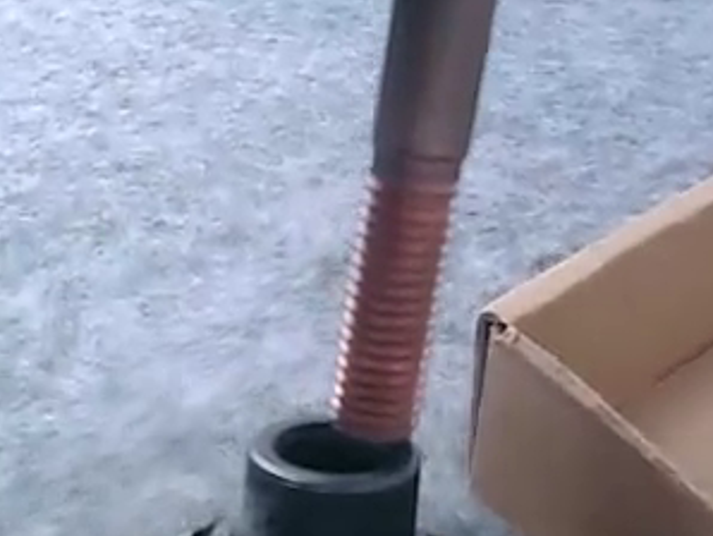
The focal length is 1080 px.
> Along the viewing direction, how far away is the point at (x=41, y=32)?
37.6 cm.
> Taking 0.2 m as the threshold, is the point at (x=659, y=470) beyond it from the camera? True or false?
False.
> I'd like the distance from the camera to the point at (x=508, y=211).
27.9 cm.
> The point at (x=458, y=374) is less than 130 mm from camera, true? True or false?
False.
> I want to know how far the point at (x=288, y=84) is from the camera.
34.2 cm.
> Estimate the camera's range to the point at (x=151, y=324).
24.8 cm.
